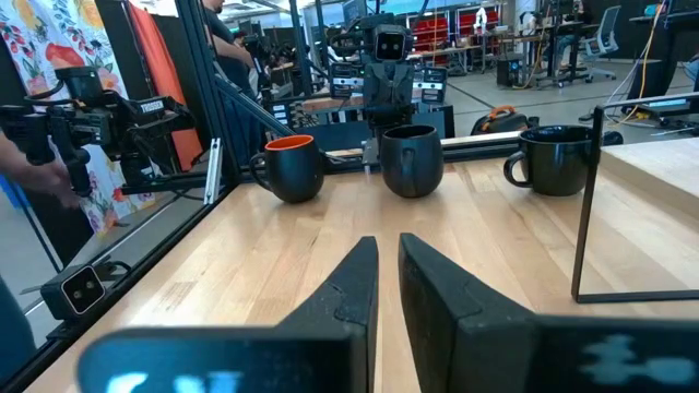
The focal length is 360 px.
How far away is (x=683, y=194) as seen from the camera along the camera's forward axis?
0.46 metres

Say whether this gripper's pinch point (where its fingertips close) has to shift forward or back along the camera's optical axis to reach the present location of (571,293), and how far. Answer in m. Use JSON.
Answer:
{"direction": "forward", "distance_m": 0.228}

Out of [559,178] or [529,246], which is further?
[559,178]

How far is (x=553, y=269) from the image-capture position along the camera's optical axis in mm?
379

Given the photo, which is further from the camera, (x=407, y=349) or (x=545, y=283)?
(x=545, y=283)

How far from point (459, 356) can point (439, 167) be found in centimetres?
53.7

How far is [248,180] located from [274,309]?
0.48 meters

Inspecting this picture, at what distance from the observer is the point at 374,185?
0.69 meters

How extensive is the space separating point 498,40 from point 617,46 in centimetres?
137.5

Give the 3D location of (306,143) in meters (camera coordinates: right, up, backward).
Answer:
(-0.073, 0.090, -0.604)

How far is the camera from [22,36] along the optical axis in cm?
198.6

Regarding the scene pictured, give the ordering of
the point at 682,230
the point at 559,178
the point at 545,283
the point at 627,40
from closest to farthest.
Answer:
the point at 545,283 → the point at 682,230 → the point at 559,178 → the point at 627,40

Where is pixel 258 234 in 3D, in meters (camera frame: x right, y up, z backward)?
(-0.143, -0.059, -0.557)

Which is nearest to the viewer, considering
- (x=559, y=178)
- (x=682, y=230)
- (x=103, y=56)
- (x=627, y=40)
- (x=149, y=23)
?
(x=682, y=230)

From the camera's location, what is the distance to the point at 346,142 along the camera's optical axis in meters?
1.94

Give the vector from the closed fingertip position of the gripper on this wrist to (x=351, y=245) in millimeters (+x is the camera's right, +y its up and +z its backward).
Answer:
(-9, -47, -374)

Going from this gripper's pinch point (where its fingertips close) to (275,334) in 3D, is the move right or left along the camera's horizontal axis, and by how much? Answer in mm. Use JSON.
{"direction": "left", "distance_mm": 18}

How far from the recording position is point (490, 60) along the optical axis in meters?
5.12

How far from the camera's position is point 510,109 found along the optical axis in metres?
2.22

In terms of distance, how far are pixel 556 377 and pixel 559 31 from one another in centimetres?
565.8

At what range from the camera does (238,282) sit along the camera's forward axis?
0.44 meters

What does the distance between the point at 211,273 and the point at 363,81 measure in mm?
367

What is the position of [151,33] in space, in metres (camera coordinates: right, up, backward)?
(-1.731, 1.425, -3.075)

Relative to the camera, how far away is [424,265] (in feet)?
0.28

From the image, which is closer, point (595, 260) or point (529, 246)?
point (595, 260)

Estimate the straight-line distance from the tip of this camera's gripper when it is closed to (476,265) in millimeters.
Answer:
329

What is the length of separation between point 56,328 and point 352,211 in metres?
0.40
